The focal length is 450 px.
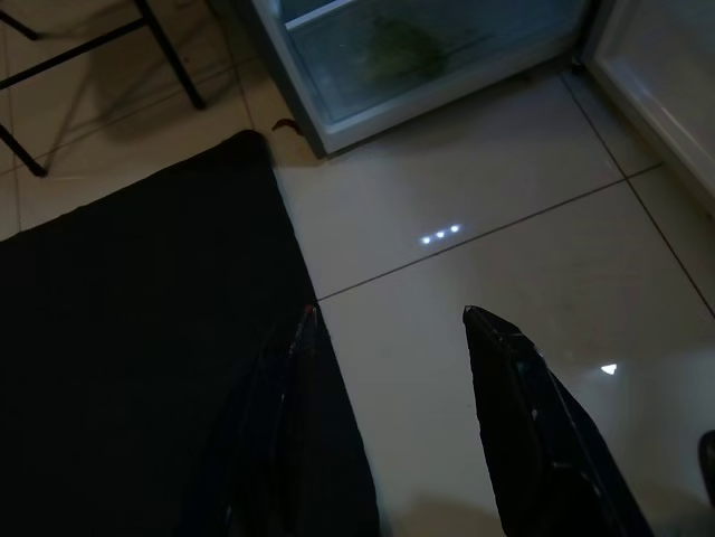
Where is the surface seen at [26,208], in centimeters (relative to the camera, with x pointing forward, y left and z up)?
(79.3, 58.2, 10.8)

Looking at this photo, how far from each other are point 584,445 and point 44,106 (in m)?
1.04

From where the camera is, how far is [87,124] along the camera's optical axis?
0.81 metres

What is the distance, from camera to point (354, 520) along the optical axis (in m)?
0.52

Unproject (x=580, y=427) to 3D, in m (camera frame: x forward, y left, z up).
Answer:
(0.070, -0.036, -0.025)

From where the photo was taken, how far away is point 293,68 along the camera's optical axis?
0.47 meters

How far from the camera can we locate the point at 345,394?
57.4 centimetres

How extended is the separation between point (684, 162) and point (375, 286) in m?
0.43

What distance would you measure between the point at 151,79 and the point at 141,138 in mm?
114

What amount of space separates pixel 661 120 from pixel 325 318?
0.51m

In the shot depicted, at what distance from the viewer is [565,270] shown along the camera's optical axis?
574 mm

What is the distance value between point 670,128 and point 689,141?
0.03 meters

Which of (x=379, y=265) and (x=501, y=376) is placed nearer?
(x=501, y=376)

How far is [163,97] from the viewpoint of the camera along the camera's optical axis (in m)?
0.79

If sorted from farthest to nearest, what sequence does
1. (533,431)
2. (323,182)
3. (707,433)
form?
(323,182) → (707,433) → (533,431)

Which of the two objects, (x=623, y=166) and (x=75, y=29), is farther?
(x=75, y=29)

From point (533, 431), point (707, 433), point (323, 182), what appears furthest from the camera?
point (323, 182)

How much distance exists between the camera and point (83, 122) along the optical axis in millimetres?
813

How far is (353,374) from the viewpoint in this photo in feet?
1.91

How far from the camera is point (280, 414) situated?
0.07 metres

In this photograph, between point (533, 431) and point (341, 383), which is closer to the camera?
point (533, 431)

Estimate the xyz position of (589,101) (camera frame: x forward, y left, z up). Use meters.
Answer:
(0.631, -0.334, 0.239)

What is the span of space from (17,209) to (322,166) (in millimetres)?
566
